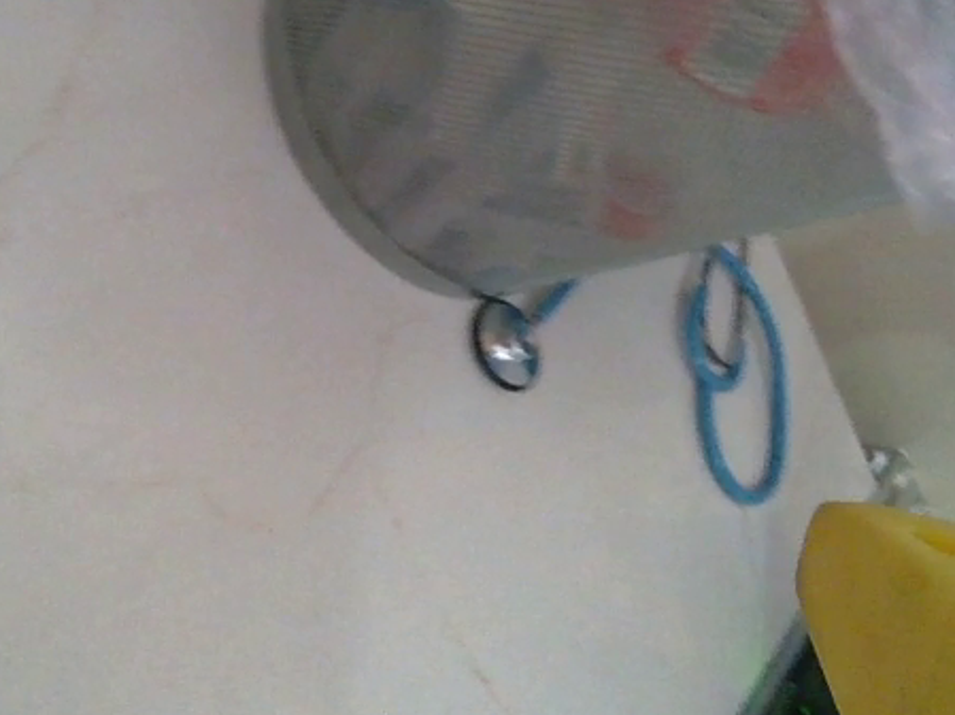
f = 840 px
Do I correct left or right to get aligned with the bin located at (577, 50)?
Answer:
right
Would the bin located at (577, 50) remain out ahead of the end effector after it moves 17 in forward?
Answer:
No.
